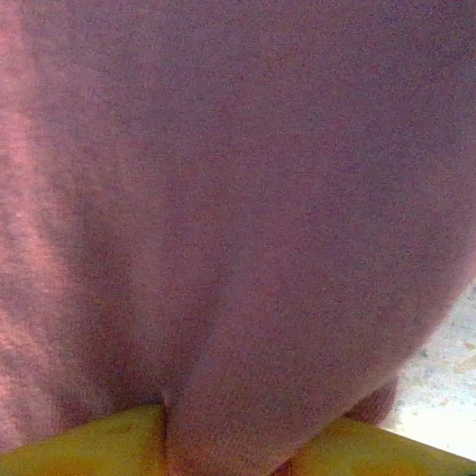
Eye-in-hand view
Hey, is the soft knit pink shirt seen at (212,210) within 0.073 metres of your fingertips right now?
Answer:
yep
